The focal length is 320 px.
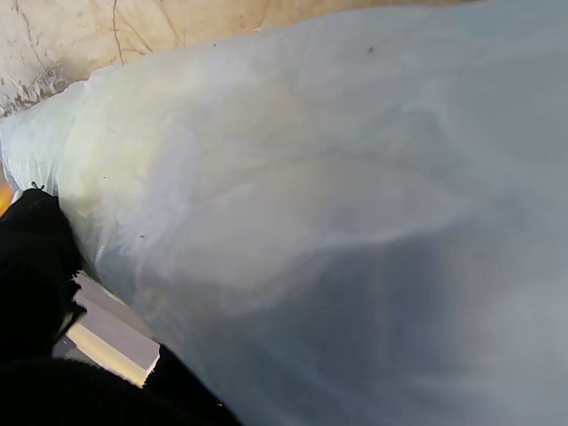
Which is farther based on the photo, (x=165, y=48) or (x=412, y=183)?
(x=165, y=48)

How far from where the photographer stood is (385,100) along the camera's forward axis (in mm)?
72

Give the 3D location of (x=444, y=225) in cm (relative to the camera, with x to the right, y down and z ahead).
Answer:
(3.1, 0.2, 6.6)

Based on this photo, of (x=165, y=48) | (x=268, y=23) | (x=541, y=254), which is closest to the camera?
(x=541, y=254)

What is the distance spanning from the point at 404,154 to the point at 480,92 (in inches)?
0.68

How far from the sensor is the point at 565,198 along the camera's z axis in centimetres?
6.2

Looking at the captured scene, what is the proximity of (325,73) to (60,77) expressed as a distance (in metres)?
0.190

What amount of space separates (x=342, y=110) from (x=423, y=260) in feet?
0.121

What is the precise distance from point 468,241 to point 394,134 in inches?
1.02

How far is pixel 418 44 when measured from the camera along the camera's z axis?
6.9cm

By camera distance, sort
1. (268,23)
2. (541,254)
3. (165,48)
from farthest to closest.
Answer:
(165,48), (268,23), (541,254)

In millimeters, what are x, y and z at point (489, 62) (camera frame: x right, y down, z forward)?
(39, -29, 65)

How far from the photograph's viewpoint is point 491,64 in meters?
0.065

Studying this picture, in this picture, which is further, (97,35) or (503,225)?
(97,35)

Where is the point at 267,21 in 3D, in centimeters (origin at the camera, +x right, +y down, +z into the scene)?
(-0.6, -6.0, 10.4)

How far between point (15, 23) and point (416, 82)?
209mm

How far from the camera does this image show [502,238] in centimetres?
6.4

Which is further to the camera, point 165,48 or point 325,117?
point 165,48

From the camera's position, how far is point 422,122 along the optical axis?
0.226 feet

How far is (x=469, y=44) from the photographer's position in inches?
2.59

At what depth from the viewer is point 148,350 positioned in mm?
460

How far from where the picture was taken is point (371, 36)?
2.90 inches

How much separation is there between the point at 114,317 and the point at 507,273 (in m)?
0.571
